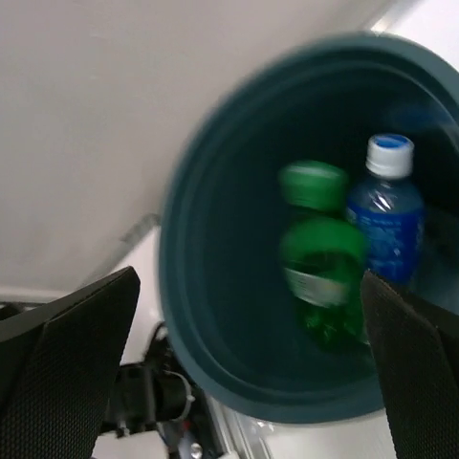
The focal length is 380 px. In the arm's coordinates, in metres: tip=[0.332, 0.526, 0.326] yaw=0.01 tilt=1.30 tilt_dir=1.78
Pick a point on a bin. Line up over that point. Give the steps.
Bin: at (341, 90)
Where the gripper would land: (432, 334)
Error right in the image: about 0.011 m (as if seen from straight overhead; perspective puts the point's pixel left of the landing spot)
Error up in the image: about 0.144 m
Image right, in the arm's axes = (cos(yaw), sin(yaw)) = (cos(0.01), sin(0.01)) = (1.000, 0.010)
Image up, in the arm's axes = (-sin(yaw), cos(yaw)) = (-0.010, 1.000)
Move = error right * image right + error up * image up = 0.011 * (1.000, 0.010) + 0.144 * (-0.010, 1.000) = (0.010, 0.144) m
Goal = tip + move = (0.332, 0.526) + (0.010, 0.144) = (0.342, 0.670) m
Distance to move = sqrt(0.010^2 + 0.144^2) = 0.144 m
Lined up before moving (within 0.02 m)? 0.144 >= 0.02, so no
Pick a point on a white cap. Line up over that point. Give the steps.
White cap: at (390, 150)
Where the gripper would land: (432, 334)
Error right in the image: about 0.027 m (as if seen from straight overhead; perspective puts the point's pixel left of the landing spot)
Error up in the image: about 0.114 m
Image right, in the arm's axes = (cos(yaw), sin(yaw)) = (cos(0.01), sin(0.01)) = (1.000, 0.010)
Image up, in the arm's axes = (-sin(yaw), cos(yaw)) = (-0.010, 1.000)
Move = error right * image right + error up * image up = 0.027 * (1.000, 0.010) + 0.114 * (-0.010, 1.000) = (0.026, 0.114) m
Goal = tip + move = (0.332, 0.526) + (0.026, 0.114) = (0.358, 0.640) m
Distance to move = sqrt(0.026^2 + 0.114^2) = 0.117 m
Lined up before moving (within 0.02 m)? 0.117 >= 0.02, so no
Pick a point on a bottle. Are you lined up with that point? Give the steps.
Bottle: at (385, 207)
Where the gripper would land: (432, 334)
Error right in the image: about 0.013 m (as if seen from straight overhead; perspective puts the point's pixel left of the landing spot)
Error up in the image: about 0.081 m
Image right, in the arm's axes = (cos(yaw), sin(yaw)) = (cos(0.01), sin(0.01)) = (1.000, 0.010)
Image up, in the arm's axes = (-sin(yaw), cos(yaw)) = (-0.010, 1.000)
Move = error right * image right + error up * image up = 0.013 * (1.000, 0.010) + 0.081 * (-0.010, 1.000) = (0.012, 0.081) m
Goal = tip + move = (0.332, 0.526) + (0.012, 0.081) = (0.344, 0.607) m
Distance to move = sqrt(0.012^2 + 0.081^2) = 0.082 m
Lined up (within 0.02 m)? 0.082 >= 0.02, so no
